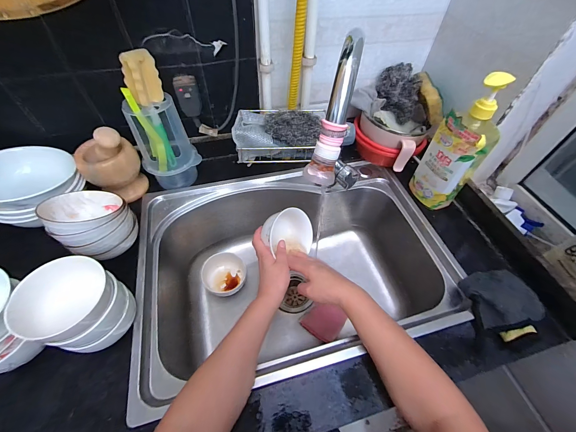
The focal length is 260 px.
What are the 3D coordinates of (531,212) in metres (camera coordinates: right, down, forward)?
(0.530, -0.007, 0.569)

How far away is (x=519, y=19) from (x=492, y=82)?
0.506ft

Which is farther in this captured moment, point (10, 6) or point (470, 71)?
point (470, 71)

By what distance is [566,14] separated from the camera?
0.378m

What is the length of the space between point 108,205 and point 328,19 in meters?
0.539

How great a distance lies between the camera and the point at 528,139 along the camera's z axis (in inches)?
21.38

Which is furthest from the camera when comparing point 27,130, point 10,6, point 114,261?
point 27,130

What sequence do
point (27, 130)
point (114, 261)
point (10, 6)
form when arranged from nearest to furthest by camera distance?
point (10, 6)
point (114, 261)
point (27, 130)

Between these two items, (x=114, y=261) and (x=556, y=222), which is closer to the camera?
(x=114, y=261)

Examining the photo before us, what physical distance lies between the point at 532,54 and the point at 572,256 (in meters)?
0.338

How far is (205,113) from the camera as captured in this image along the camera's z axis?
595mm

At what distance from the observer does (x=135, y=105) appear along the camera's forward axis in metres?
0.469

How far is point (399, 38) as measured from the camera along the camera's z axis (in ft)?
1.917

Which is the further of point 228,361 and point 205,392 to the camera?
point 228,361

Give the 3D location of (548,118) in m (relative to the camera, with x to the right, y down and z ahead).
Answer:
(0.506, -0.189, 0.509)

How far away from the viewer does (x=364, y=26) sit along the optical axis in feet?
1.775

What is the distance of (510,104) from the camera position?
0.473 meters

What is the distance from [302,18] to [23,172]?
0.589m

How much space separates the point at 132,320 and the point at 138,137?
32.7 cm

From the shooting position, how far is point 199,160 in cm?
59.1

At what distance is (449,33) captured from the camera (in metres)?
0.552

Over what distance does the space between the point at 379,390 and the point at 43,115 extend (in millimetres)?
774

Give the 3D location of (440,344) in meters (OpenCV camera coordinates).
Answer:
(0.243, 0.205, 0.414)
